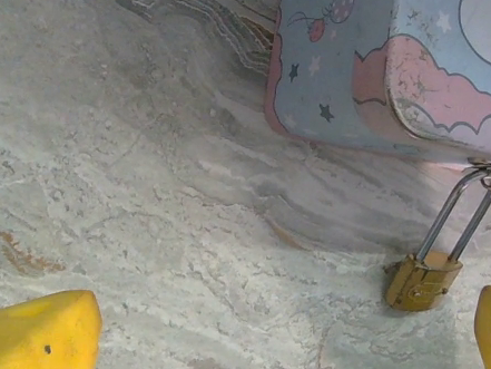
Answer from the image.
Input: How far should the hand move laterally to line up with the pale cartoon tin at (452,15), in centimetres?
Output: 4.6 centimetres to the right
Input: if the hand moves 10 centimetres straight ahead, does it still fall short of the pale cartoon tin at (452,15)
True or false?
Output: false
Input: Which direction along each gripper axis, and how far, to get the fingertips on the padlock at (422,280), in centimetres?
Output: 6.0 centimetres to the right, then 6.2 centimetres down, then 7.9 centimetres forward
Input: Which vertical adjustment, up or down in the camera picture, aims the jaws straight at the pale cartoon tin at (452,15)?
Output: up
